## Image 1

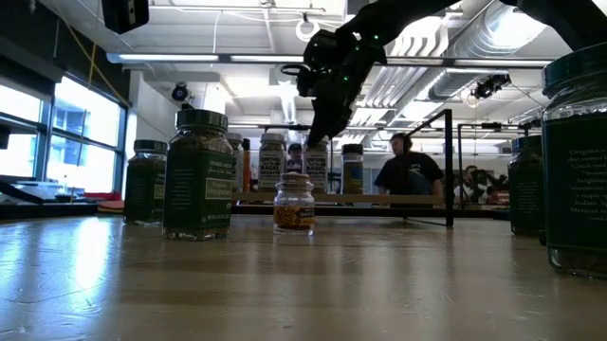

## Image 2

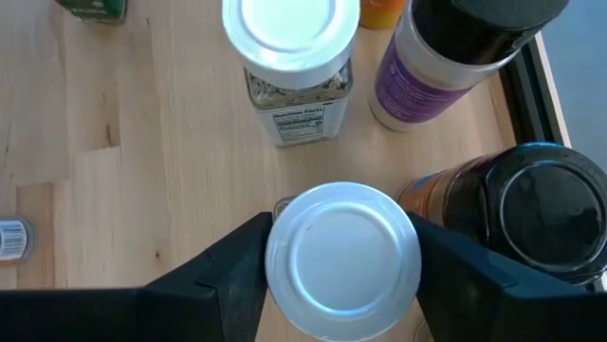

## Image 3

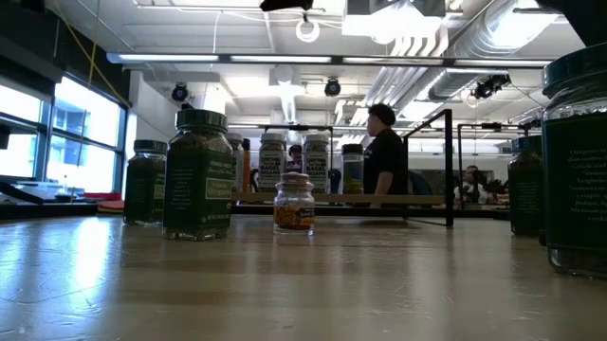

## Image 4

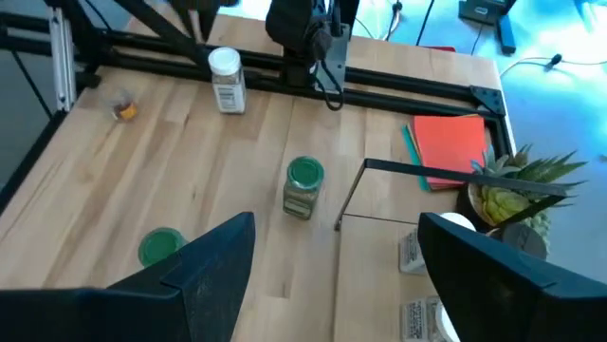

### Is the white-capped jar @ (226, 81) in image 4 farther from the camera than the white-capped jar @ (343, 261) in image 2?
Yes.

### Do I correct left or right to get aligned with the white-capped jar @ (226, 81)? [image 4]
Left.

